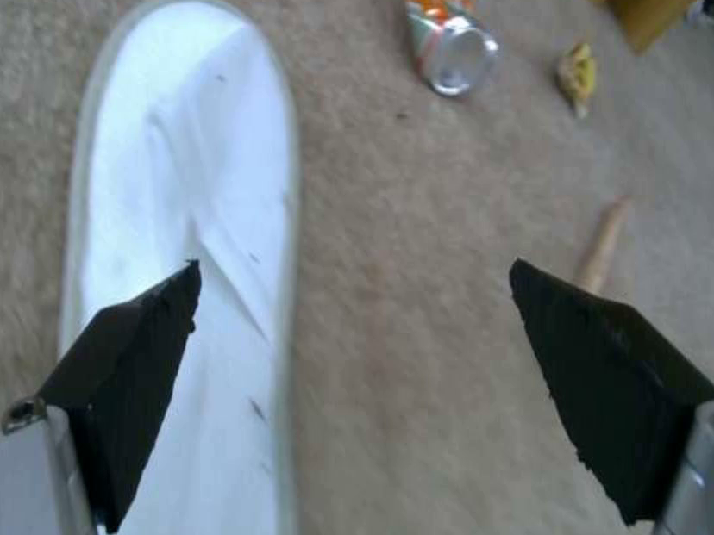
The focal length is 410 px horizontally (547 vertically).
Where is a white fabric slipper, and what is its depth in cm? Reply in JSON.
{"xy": [184, 175], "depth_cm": 17.9}
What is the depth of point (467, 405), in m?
0.248
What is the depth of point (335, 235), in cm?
24.5
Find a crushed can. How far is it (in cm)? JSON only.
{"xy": [454, 48], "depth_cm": 34.5}
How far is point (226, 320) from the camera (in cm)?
17.0
